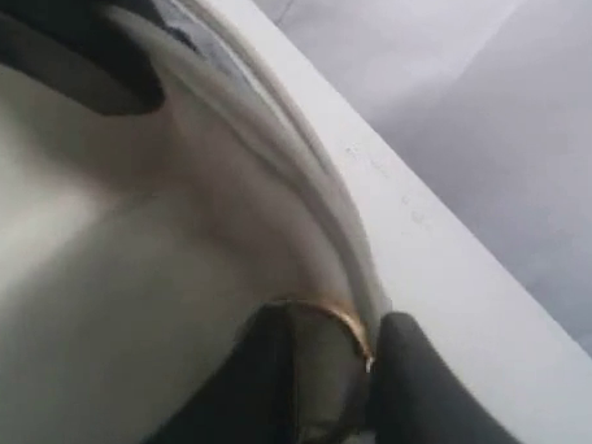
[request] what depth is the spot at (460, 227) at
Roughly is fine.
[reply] approx. 0.48 m
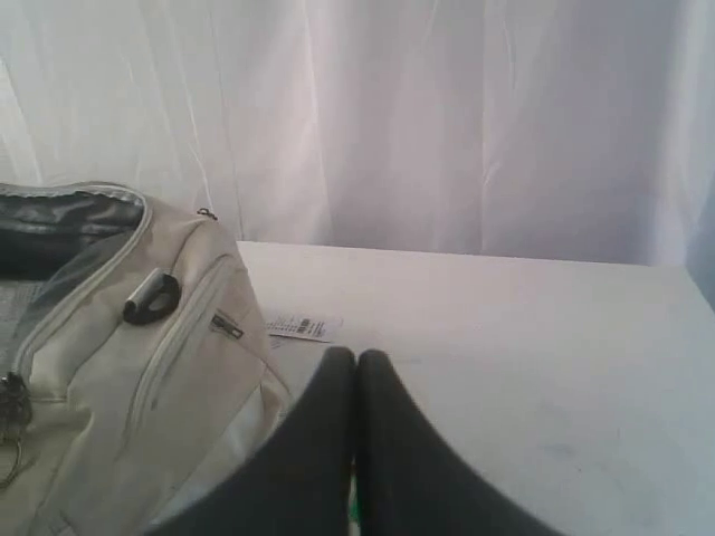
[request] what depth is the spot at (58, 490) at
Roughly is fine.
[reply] approx. 0.33 m
